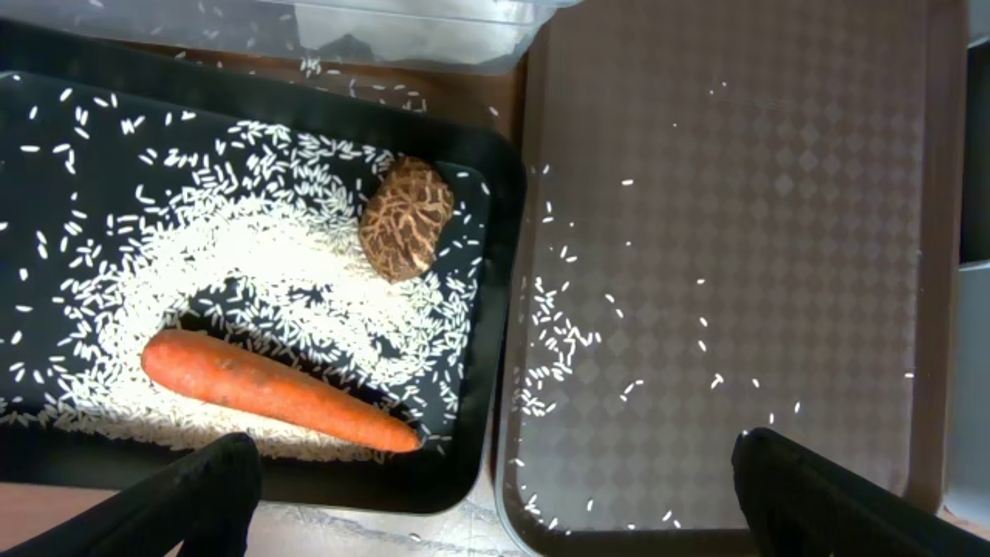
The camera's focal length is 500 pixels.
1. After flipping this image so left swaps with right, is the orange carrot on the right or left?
right
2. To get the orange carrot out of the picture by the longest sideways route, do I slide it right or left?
right
